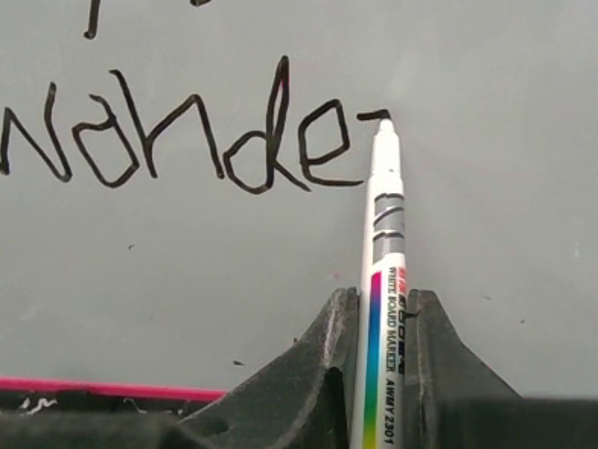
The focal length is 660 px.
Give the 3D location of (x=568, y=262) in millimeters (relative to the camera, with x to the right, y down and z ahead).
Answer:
(93, 13, 216)

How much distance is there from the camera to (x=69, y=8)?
0.20 meters

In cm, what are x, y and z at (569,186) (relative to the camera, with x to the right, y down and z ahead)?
(8.6, -1.2, 19.9)

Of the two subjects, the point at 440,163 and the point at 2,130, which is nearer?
the point at 440,163

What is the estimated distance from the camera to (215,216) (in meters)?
0.24

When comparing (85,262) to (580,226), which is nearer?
(580,226)

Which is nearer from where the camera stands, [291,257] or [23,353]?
[291,257]

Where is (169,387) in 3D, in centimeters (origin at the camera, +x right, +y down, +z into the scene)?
(-5.5, 7.2, 30.5)

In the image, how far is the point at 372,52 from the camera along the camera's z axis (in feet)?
0.62

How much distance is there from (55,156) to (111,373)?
11.1 cm

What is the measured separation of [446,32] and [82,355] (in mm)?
210

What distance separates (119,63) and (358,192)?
8.2 cm

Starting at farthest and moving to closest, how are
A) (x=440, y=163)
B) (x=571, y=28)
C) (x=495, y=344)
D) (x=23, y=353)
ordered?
1. (x=23, y=353)
2. (x=495, y=344)
3. (x=440, y=163)
4. (x=571, y=28)

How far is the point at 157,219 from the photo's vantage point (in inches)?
9.72

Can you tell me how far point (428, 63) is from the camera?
0.19 metres

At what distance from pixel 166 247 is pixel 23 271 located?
6.2 cm

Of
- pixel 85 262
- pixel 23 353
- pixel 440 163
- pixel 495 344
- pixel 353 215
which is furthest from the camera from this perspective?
pixel 23 353

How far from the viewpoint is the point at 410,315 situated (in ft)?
0.40

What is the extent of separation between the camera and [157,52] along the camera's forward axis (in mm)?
205

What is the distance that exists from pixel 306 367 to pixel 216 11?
12.7 centimetres

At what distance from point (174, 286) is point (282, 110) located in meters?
0.09

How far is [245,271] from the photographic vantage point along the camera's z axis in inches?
9.97

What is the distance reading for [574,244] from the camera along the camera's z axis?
0.691 feet
